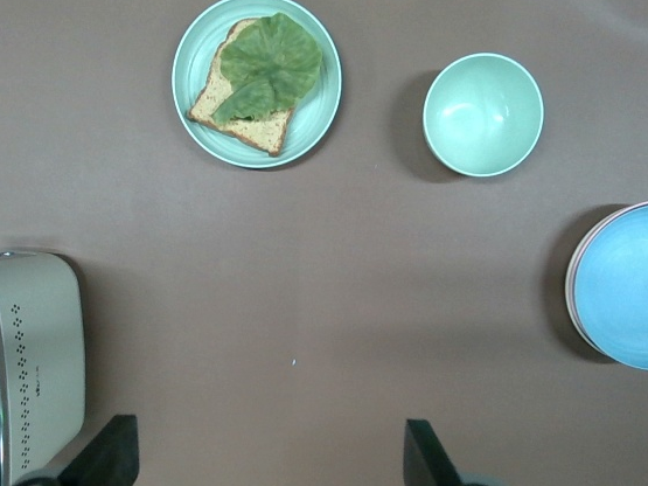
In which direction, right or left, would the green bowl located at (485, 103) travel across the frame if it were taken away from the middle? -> Right
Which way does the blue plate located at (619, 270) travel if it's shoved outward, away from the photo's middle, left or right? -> Right
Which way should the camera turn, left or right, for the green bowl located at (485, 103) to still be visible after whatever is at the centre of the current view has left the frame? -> Right
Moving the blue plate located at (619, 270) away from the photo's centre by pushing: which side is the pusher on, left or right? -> Left
